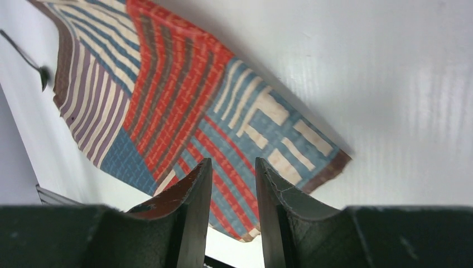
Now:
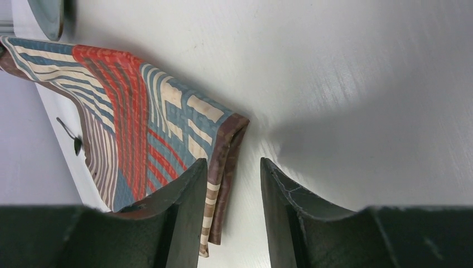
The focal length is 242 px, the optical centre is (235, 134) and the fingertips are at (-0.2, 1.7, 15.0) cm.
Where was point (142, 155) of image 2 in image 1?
[180, 134]
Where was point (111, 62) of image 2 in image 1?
[182, 35]
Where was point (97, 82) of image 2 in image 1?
[134, 38]
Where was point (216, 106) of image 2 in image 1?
[324, 138]
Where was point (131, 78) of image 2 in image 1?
[198, 57]
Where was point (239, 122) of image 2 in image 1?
[346, 160]
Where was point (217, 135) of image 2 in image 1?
[324, 168]
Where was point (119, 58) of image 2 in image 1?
[195, 36]
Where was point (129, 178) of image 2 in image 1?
[143, 146]
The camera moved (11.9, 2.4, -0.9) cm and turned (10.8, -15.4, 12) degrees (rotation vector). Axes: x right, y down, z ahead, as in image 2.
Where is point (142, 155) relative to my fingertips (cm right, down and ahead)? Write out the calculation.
Same point in image 1: (180, 134)
Lens distortion: small
Without the rotation = (180, 134) rotated by (-10.8, 15.4, -12) degrees = (251, 184)
Disparity in x = 251 - 142 = 109 px
Pixels from centre = 251 - 235 = 16 px
Depth = (focal length × move right - pixels from centre × move ahead) / disparity = (242 × 11.9 - 16 × (-0.9)) / 109 = (2879.8 - (-14.4)) / 109 = 2894.2 / 109 = 26.6 cm
Right of the camera = (x - centre x) × depth / focal length = (142 - 235) × 26.6 / 242 = -10.2 cm
Down from the camera = (y - centre y) × depth / focal length = (155 - 134) × 26.6 / 242 = 2.3 cm
From the fingertips = (right, down, depth) - fingertips = (-10.2, 2.3, 26.6) - (-0.2, 1.7, 15.0) = (-10.0, 0.6, 11.6) cm
If I closed now, would that point be between the fingertips? no
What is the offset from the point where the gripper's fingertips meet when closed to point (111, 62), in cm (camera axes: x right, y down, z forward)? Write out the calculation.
Same point in image 1: (182, 35)
Lens distortion: small
Without the rotation = (182, 35) rotated by (-10.8, 15.4, -12) degrees = (235, 92)
Disparity in x = 235 - 111 = 124 px
Pixels from centre = 235 - 235 = 0 px
Depth = (focal length × move right - pixels from centre × move ahead) / disparity = (242 × 11.9 - 0 × (-0.9)) / 124 = (2879.8 - 0) / 124 = 2879.8 / 124 = 23.2 cm
Right of the camera = (x - centre x) × depth / focal length = (111 - 235) × 23.2 / 242 = -11.9 cm
Down from the camera = (y - centre y) × depth / focal length = (62 - 134) × 23.2 / 242 = -6.9 cm
From the fingertips = (right, down, depth) - fingertips = (-11.9, -6.9, 23.2) - (-0.2, 1.7, 15.0) = (-11.7, -8.6, 8.2) cm
If I closed now, would that point be between the fingertips? no
